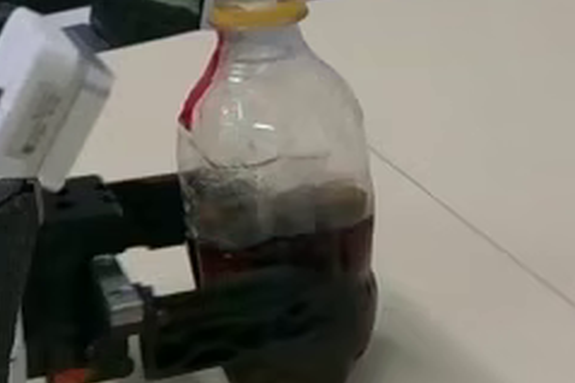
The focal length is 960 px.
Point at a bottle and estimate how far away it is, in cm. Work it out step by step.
Position in the image: (273, 143)
Edge pixels: (185, 195), (368, 170)
Apparent size = sqrt((368 - 185)**2 + (195 - 170)**2) = 185 px
Actual size ~ 6.1 cm
Depth = focal length * actual size / apparent size = 960 * 6.1 / 185 = 31.7 cm
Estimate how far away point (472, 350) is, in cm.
36.4
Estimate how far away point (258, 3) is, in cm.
30.2
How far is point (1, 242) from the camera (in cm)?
9.0
